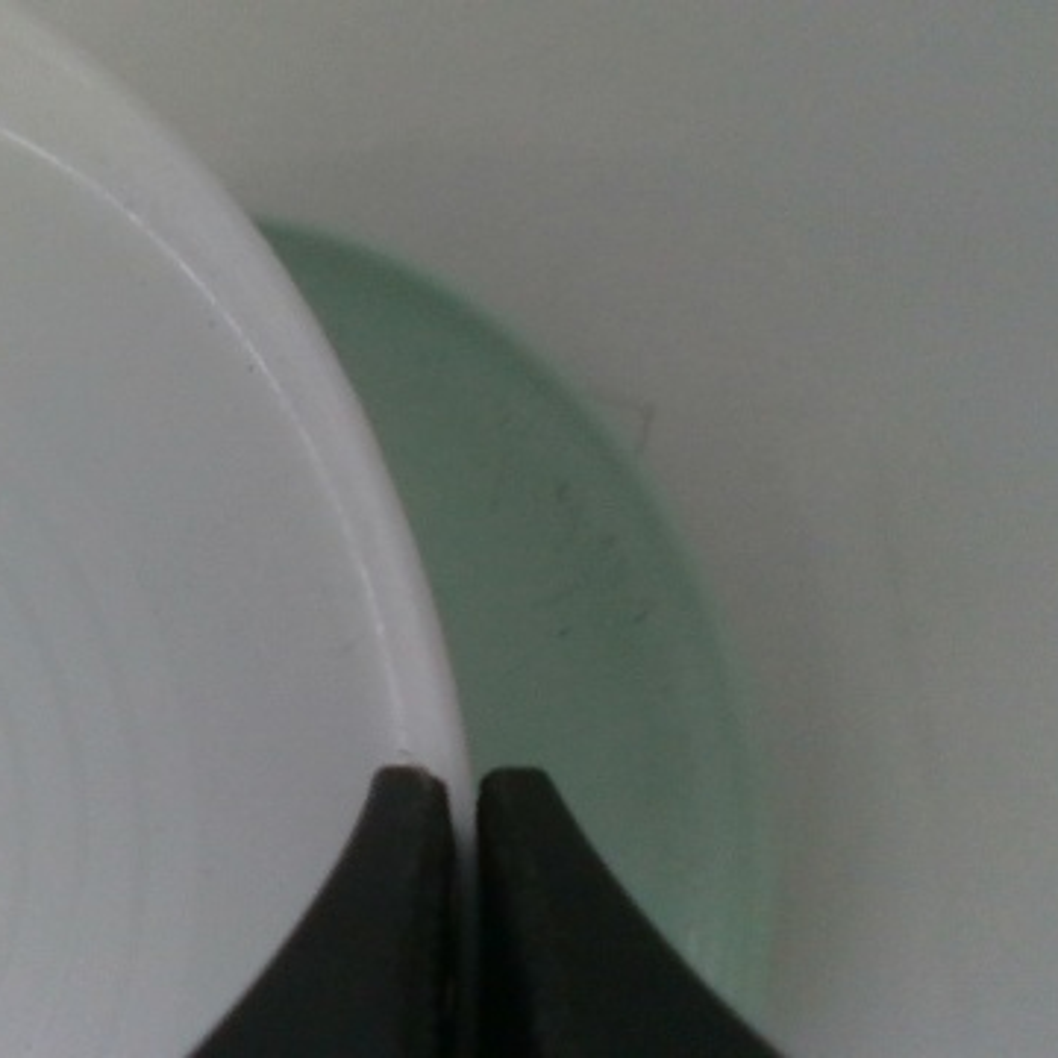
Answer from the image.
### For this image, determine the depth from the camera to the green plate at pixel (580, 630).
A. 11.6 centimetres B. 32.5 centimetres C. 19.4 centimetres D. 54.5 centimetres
C. 19.4 centimetres

